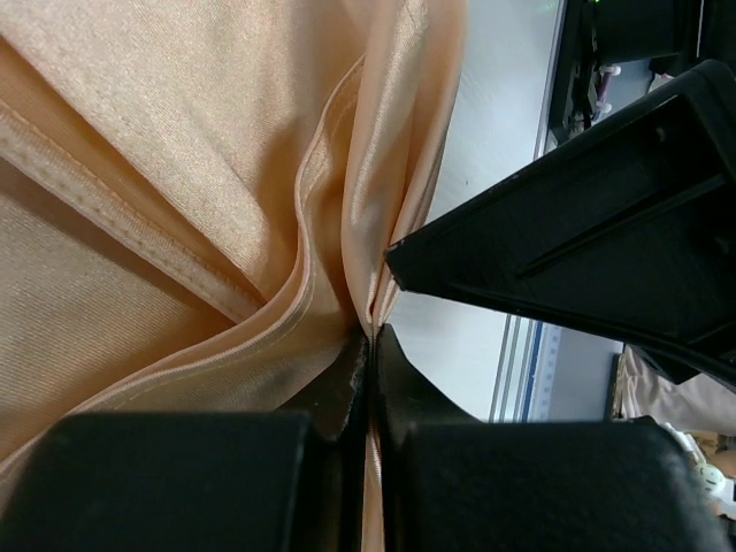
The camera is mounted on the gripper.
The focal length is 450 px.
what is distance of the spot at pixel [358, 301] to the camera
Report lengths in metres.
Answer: 0.137 m.
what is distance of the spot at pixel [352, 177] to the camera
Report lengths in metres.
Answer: 0.133 m.
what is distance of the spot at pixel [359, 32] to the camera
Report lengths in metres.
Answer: 0.140 m.
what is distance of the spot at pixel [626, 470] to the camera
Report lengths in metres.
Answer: 0.032 m.
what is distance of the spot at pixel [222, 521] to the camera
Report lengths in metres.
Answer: 0.030 m.
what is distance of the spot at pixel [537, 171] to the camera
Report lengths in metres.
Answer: 0.111 m.
